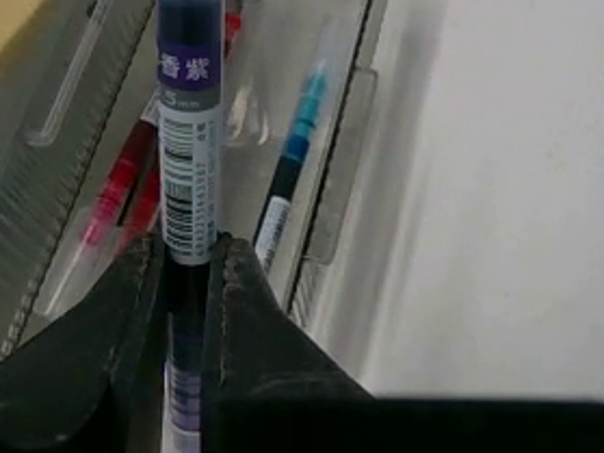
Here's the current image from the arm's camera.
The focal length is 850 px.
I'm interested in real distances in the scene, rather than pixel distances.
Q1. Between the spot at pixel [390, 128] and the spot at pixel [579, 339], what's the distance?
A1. ~12cm

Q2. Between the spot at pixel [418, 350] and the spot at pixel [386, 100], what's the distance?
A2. ~12cm

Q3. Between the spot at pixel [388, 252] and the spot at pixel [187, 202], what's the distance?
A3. ~25cm

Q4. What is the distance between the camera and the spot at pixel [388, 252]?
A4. Roughly 37cm.

